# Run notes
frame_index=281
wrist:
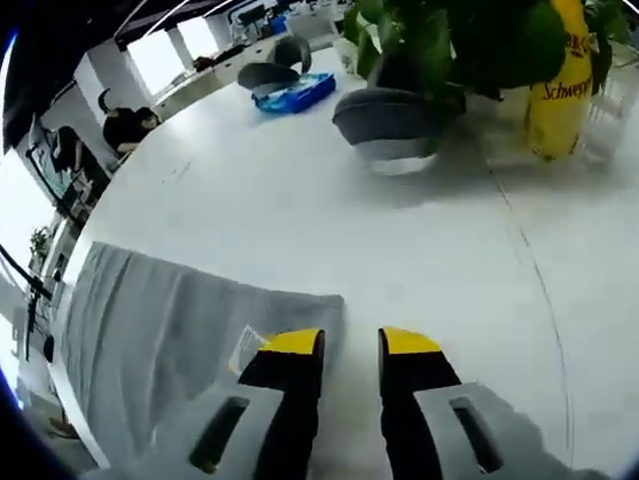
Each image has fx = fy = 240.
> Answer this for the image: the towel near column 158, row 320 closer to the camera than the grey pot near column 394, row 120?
no
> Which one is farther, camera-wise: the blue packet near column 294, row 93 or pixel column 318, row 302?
the blue packet near column 294, row 93
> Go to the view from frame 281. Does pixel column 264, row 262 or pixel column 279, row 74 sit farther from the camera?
pixel column 279, row 74
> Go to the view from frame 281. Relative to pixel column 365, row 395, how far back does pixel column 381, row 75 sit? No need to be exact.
0.11 m
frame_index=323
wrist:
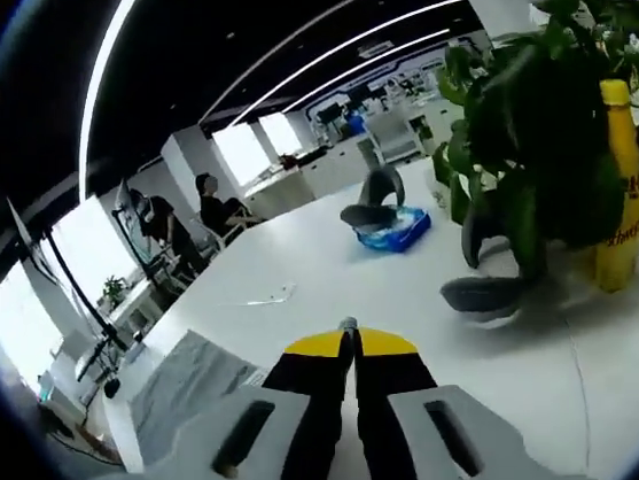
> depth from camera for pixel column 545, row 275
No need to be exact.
0.20 m
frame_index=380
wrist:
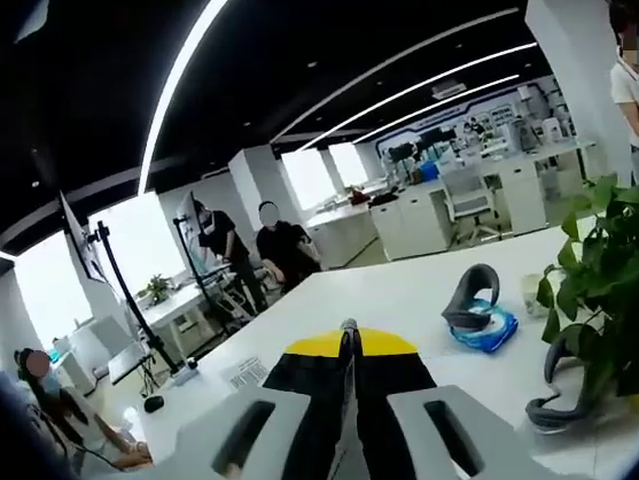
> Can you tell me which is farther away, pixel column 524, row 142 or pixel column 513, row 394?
pixel column 524, row 142
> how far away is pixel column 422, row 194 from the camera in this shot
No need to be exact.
2.41 m
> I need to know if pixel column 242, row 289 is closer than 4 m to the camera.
yes
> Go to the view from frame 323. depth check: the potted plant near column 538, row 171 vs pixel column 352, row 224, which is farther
pixel column 352, row 224
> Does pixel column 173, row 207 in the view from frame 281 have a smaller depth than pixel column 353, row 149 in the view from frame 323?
yes
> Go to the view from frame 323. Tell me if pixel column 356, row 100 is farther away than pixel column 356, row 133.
yes
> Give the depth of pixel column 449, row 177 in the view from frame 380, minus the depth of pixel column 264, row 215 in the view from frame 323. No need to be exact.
-1.25 m
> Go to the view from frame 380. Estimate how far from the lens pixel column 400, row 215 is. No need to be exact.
2.63 m
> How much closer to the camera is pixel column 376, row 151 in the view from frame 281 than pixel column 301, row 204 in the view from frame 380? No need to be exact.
4.93 m
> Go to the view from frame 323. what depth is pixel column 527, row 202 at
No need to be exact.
0.15 m
